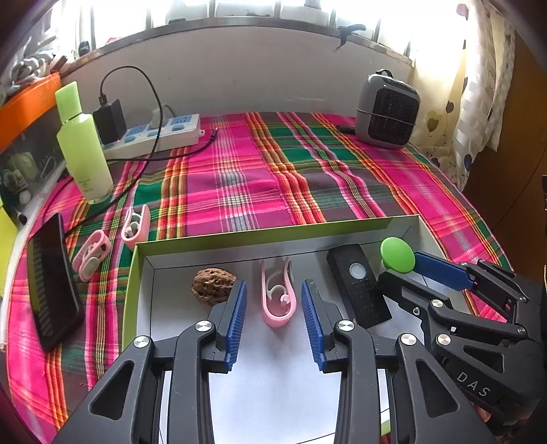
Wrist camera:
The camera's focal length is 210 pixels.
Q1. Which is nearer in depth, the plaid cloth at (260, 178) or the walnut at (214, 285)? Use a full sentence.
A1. Between the plaid cloth at (260, 178) and the walnut at (214, 285), the one that comes first in depth is the walnut.

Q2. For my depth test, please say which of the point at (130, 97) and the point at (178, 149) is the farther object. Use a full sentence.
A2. Out of the point at (130, 97) and the point at (178, 149), the one further from the camera is the point at (130, 97).

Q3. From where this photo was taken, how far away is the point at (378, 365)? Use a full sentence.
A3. From the lens, the point at (378, 365) is about 6.3 centimeters away.

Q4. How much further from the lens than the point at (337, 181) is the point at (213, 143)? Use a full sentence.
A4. The extra depth of the point at (213, 143) over the point at (337, 181) is 5.1 centimeters.

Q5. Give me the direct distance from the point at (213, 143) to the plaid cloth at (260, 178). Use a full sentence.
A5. The real-world distance between the point at (213, 143) and the plaid cloth at (260, 178) is approximately 11.9 centimeters.

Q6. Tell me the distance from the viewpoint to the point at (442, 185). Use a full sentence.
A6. Seen from the camera, the point at (442, 185) lies at a depth of 28.0 centimeters.

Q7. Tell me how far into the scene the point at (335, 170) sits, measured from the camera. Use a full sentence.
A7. The depth at the point at (335, 170) is 25.6 centimeters.

